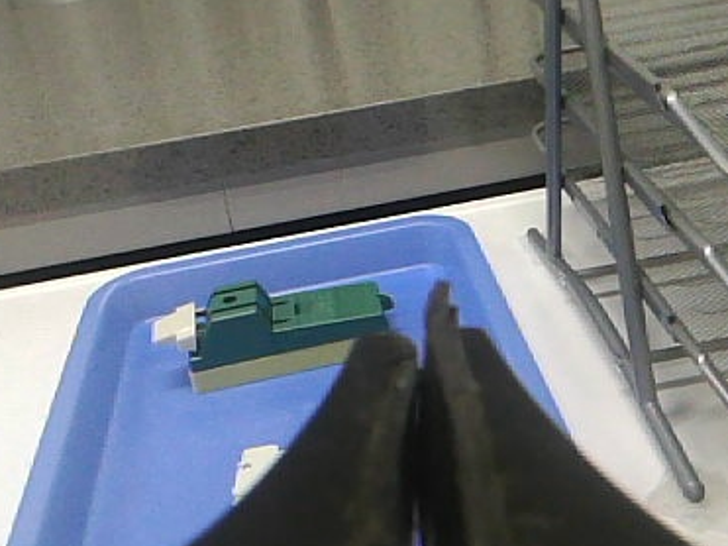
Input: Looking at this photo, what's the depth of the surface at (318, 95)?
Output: about 0.749 m
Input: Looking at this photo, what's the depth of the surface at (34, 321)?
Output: about 0.700 m
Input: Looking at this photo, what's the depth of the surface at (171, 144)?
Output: about 0.710 m
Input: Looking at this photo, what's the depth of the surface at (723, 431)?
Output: about 0.489 m
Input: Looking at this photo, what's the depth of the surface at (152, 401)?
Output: about 0.587 m
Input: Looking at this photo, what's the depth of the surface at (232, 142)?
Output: about 0.714 m
